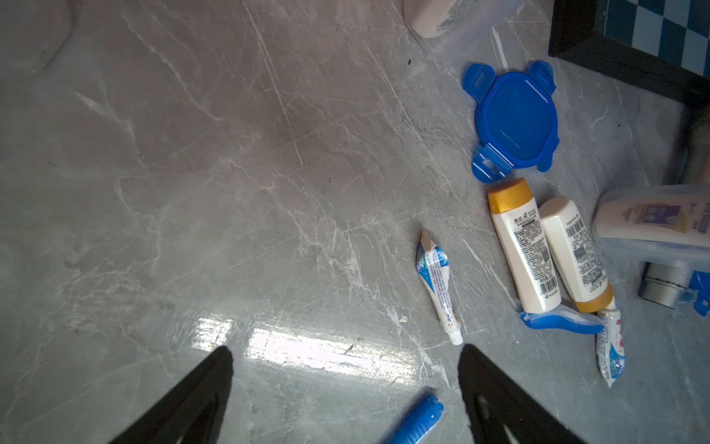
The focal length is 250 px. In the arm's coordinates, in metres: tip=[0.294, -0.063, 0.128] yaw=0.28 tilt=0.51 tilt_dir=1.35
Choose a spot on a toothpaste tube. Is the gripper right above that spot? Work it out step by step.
Toothpaste tube: pixel (437, 285)
Spot straight below the gripper: (311, 280)
Gap right in the image ≈ 0.105 m
Gap up in the image ≈ -0.006 m
Image right, in the arm's axes = (cos(yaw), sin(yaw)) = (cos(0.28), sin(0.28)) = (0.961, 0.276)
Image up, in the arm's axes = (-sin(yaw), cos(yaw)) = (-0.276, 0.961)
Move = gap right · image right + gap up · image up = 0.105 · (0.961, 0.276) + (-0.006) · (-0.276, 0.961) = (0.103, 0.023) m
Goal = tip + move = (0.294, -0.063) + (0.103, 0.023) = (0.397, -0.040) m
Distance to move = √(0.103² + 0.023²) = 0.106 m
Lined up (within 0.02 m)? 0.106 ≥ 0.02, so no
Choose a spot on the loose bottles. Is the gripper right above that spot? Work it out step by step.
Loose bottles: pixel (524, 245)
Spot straight below the gripper: (311, 280)
Gap right in the image ≈ 0.190 m
Gap up in the image ≈ 0.023 m
Image right, in the arm's axes = (cos(yaw), sin(yaw)) = (cos(0.28), sin(0.28)) = (0.961, 0.276)
Image up, in the arm's axes = (-sin(yaw), cos(yaw)) = (-0.276, 0.961)
Move = gap right · image right + gap up · image up = 0.190 · (0.961, 0.276) + 0.023 · (-0.276, 0.961) = (0.176, 0.075) m
Goal = tip + move = (0.294, -0.063) + (0.176, 0.075) = (0.470, 0.012) m
Distance to move = √(0.176² + 0.075²) = 0.191 m
Lined up (within 0.02 m)? 0.191 ≥ 0.02, so no
